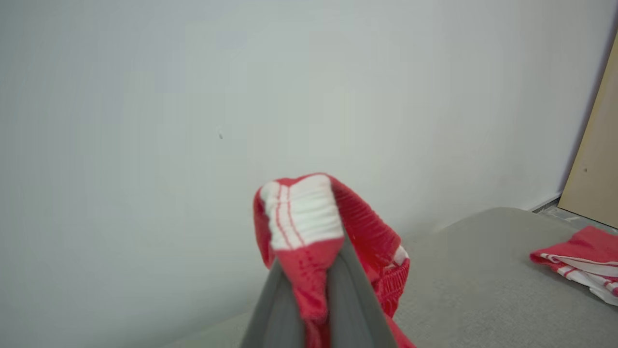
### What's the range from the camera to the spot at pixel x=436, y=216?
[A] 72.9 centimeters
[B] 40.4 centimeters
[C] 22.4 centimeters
[A] 72.9 centimeters

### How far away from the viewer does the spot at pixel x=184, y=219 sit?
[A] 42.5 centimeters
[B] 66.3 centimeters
[A] 42.5 centimeters

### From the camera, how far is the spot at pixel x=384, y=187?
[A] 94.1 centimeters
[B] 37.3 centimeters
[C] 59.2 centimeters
[C] 59.2 centimeters

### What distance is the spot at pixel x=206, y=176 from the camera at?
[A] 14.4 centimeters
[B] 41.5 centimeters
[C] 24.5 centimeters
[B] 41.5 centimeters

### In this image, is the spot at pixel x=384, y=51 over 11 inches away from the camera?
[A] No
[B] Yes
[B] Yes

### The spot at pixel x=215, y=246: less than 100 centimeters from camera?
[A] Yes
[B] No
[A] Yes

